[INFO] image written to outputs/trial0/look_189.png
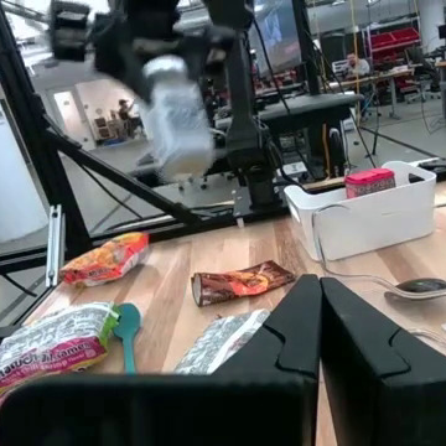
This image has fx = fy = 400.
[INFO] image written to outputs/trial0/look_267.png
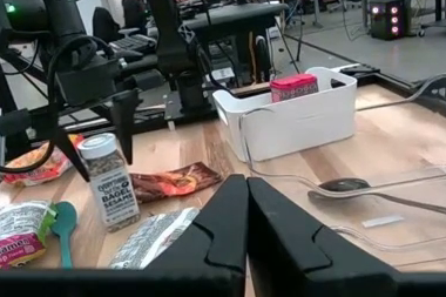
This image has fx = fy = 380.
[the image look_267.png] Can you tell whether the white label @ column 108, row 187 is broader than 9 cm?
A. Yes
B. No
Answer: B.
